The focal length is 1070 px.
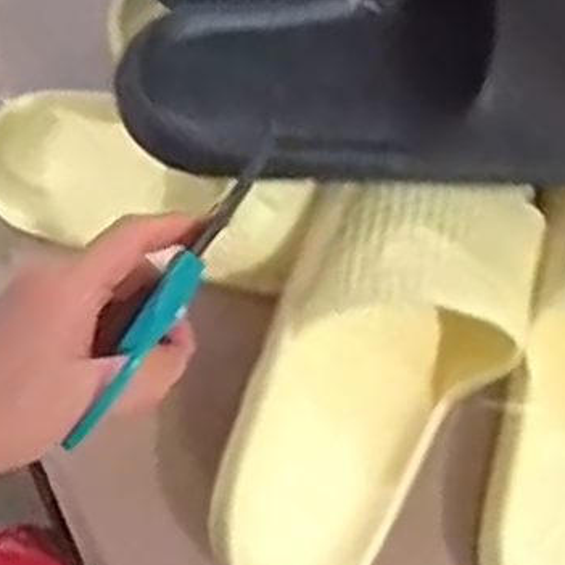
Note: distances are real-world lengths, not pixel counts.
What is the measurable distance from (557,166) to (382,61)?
99mm

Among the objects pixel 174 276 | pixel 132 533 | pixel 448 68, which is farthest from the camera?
pixel 132 533

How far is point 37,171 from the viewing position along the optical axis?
1.868 ft

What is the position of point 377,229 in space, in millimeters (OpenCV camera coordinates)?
(45, -25, 504)

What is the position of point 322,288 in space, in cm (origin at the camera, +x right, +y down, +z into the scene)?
(1.9, 0.3, 50.8)

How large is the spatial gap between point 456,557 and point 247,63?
10.25 inches

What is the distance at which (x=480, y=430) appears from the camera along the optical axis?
1.771ft

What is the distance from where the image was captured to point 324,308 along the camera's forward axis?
1.659 ft

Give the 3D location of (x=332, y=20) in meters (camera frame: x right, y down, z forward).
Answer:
(0.024, -0.124, 0.497)

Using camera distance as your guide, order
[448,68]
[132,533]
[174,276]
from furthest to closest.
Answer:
1. [132,533]
2. [448,68]
3. [174,276]

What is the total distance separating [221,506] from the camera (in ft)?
1.666

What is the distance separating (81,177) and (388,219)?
6.87 inches

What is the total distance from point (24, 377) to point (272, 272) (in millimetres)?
179

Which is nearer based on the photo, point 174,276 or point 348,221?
point 174,276

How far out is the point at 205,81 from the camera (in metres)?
0.481

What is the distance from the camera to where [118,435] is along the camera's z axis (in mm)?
547

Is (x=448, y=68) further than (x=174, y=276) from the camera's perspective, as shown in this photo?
Yes

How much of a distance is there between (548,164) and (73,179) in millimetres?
247

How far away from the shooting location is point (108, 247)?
402 millimetres

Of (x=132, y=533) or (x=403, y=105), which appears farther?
(x=132, y=533)

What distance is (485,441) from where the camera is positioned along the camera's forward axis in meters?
0.538

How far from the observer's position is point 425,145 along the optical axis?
18.92 inches

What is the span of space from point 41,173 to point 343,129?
0.585ft
